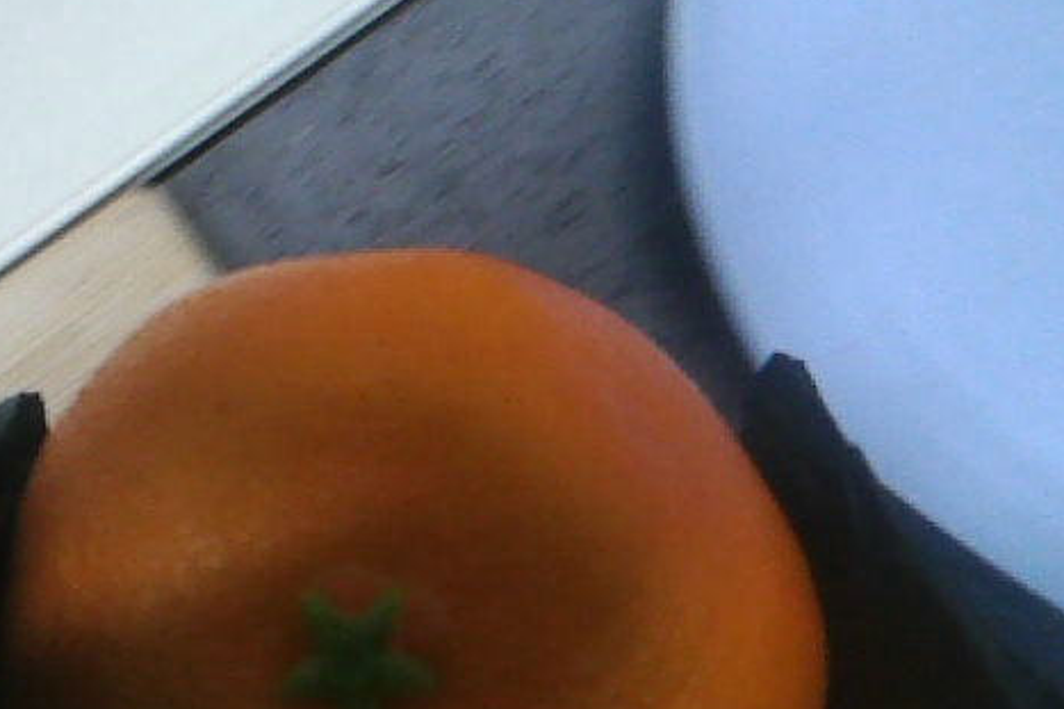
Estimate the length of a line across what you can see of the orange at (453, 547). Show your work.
Actual span: about 6.4 cm
Opposite edges: (19, 547), (796, 547)
Span in pixels = 796 - 19 = 777 px
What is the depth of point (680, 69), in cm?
22.2
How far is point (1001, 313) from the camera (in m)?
0.203
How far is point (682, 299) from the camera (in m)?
0.208
